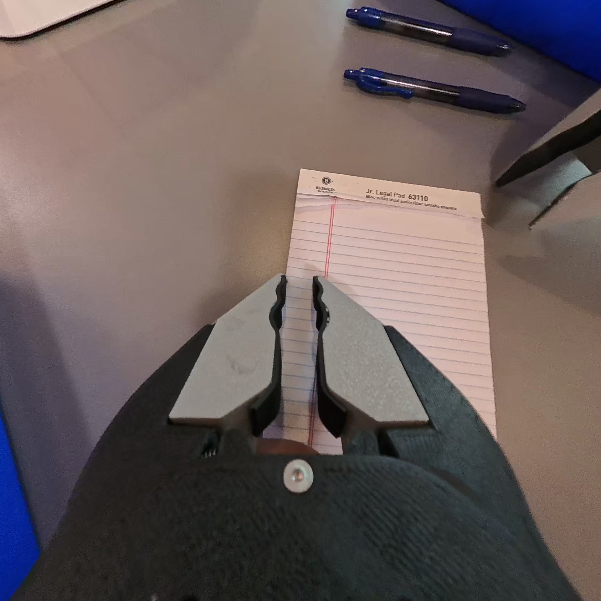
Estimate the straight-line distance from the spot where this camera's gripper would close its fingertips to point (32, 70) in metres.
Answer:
0.256

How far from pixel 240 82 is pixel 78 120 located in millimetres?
120

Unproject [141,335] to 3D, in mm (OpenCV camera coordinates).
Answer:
(-91, 20, 145)

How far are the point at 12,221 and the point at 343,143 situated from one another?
0.224 metres

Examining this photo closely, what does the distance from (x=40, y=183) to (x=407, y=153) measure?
0.828ft

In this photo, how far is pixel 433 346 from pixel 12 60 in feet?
1.193

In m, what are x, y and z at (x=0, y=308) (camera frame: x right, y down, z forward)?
(-0.172, 0.004, 0.145)

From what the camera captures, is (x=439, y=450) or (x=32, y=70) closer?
(x=439, y=450)

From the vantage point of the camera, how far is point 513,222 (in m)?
0.177

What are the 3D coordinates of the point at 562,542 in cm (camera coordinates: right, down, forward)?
(13.5, 12.5, 13.0)

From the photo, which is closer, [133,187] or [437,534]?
[437,534]

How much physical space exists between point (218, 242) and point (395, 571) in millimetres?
161

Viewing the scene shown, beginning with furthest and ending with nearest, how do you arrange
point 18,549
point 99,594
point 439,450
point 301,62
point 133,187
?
point 301,62, point 133,187, point 18,549, point 439,450, point 99,594

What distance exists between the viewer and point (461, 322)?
0.156 m

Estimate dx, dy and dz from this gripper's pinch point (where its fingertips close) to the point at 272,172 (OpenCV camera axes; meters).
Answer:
(-0.019, -0.076, 0.025)

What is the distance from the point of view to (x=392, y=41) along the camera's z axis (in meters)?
0.216

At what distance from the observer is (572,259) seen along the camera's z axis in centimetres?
17.2

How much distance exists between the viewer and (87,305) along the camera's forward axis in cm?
14.8

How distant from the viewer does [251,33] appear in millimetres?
209

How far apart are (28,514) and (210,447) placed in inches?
5.47

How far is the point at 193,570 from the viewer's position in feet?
0.128

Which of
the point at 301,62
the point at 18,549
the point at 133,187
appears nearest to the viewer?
the point at 18,549

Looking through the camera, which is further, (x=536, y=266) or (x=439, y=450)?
(x=536, y=266)

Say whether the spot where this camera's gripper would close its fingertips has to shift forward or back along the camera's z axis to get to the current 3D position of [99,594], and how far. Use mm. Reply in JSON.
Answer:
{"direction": "back", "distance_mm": 116}

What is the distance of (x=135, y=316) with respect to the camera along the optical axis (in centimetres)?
14.8

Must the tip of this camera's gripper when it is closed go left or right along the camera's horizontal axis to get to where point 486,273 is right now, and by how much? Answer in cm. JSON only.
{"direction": "right", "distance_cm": 12.3}

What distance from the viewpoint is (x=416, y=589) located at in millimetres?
38
